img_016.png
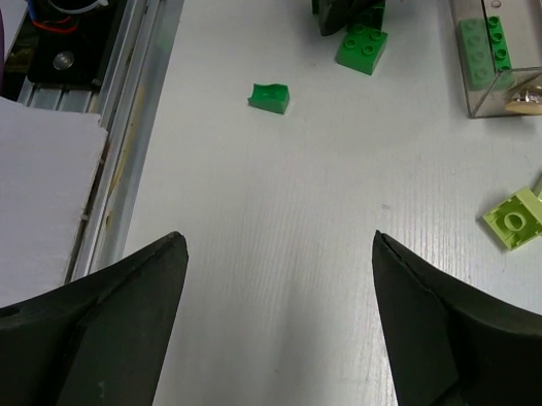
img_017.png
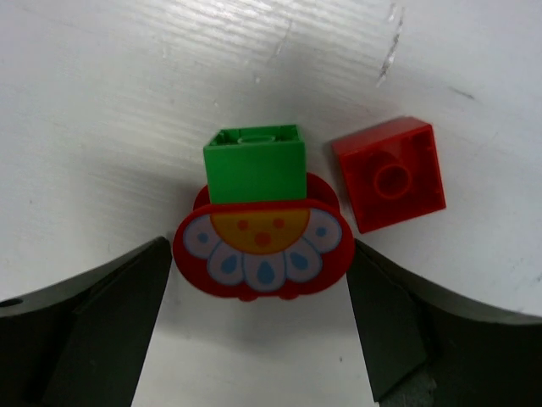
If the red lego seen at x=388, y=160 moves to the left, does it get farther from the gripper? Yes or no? No.
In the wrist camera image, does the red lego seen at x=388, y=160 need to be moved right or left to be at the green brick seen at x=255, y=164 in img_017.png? left
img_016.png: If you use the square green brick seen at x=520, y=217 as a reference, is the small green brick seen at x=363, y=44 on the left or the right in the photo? left
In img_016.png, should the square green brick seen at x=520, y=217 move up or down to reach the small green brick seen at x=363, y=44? up
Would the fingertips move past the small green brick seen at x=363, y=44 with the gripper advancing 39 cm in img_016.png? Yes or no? Yes.
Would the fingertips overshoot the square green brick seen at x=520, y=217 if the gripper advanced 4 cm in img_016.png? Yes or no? No.
